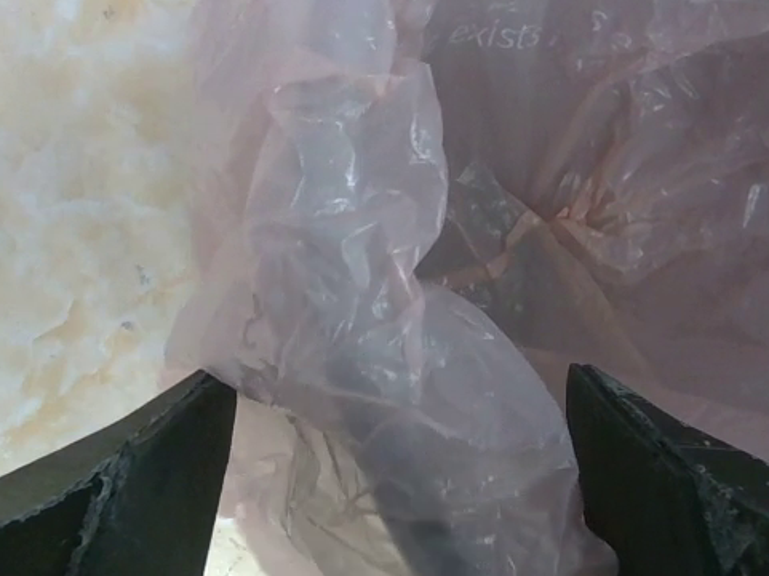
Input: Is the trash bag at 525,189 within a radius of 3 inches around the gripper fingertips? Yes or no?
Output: No
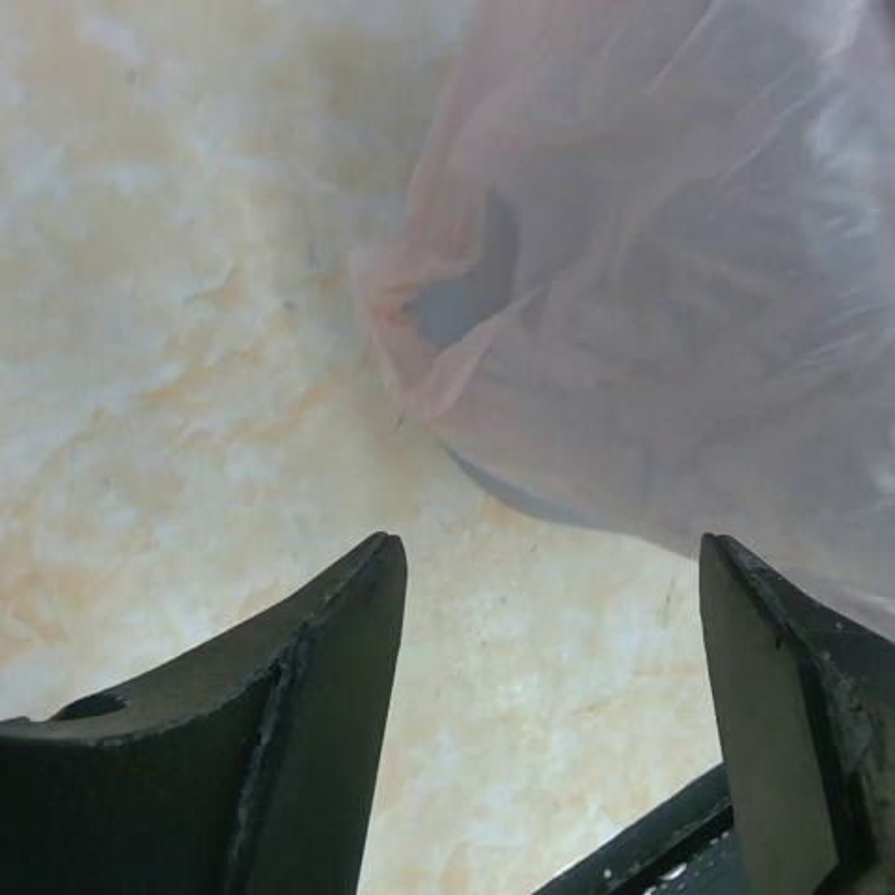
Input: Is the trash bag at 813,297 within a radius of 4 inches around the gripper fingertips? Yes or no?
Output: Yes
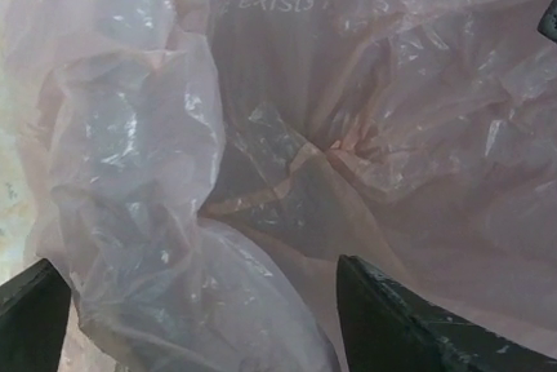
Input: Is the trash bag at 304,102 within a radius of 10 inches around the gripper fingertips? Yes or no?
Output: Yes
